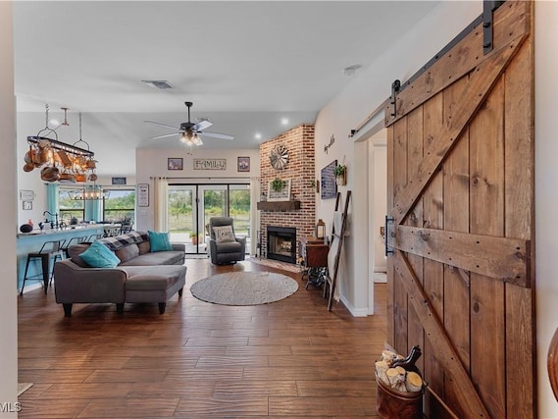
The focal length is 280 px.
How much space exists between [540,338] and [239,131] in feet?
20.1

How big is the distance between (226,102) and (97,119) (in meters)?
3.44

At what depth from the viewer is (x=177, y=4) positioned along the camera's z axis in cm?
196

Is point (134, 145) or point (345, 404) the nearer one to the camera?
point (345, 404)

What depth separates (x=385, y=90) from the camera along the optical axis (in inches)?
101

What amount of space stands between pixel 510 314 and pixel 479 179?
0.60m

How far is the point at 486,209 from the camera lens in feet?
4.37

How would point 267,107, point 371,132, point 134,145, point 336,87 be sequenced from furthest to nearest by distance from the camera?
1. point 134,145
2. point 267,107
3. point 336,87
4. point 371,132

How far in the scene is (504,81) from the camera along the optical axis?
1244mm

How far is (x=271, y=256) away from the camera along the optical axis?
6.69 meters

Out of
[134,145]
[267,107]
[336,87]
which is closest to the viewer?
[336,87]

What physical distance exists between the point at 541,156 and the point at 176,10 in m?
2.33

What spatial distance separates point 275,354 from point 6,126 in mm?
2353

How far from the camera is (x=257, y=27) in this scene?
2.25 meters

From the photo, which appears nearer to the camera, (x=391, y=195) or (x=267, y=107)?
(x=391, y=195)

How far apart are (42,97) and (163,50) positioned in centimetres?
234

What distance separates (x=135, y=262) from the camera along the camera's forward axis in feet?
14.8

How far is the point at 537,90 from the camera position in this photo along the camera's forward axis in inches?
44.4

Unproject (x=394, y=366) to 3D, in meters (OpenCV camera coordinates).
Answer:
(0.69, 0.95, 1.73)

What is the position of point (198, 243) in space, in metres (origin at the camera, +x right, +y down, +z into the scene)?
(-2.28, 0.97, 7.84)

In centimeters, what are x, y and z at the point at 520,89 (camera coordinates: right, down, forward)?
(97, -48, 117)

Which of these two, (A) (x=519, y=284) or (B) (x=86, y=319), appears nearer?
(A) (x=519, y=284)

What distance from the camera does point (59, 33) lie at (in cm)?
224
